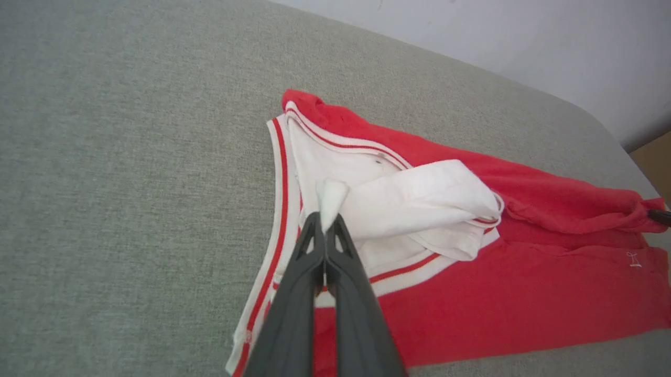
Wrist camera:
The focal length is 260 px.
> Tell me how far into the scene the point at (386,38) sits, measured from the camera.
Roughly 334 mm from the viewpoint.
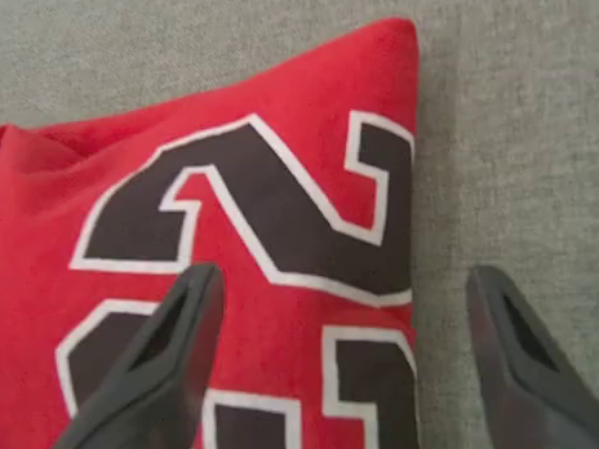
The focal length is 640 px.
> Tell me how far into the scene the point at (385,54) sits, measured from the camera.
Roughly 138 mm from the viewpoint.
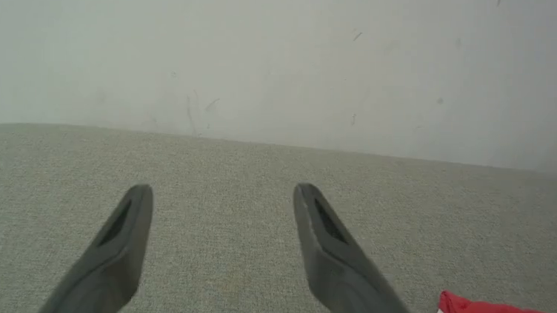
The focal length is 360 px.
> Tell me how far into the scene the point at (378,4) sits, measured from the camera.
Roughly 511 mm from the viewpoint.
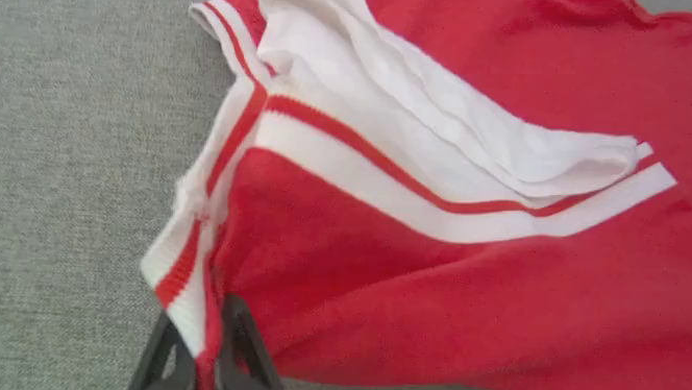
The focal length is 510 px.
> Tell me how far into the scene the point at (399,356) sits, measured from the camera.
Roughly 129 mm from the viewpoint.
